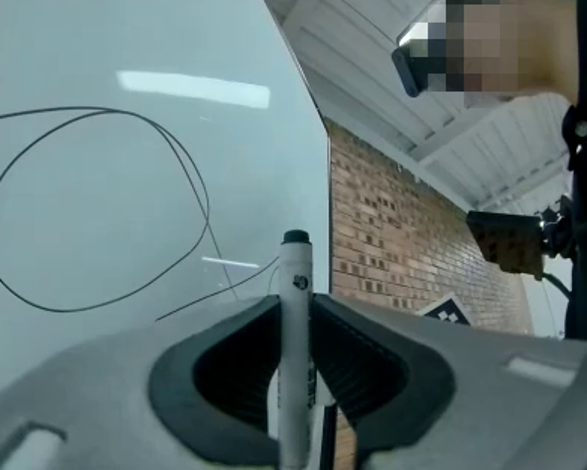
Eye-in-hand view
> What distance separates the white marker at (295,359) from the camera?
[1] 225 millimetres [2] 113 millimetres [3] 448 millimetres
2
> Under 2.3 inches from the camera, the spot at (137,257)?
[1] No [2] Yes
1
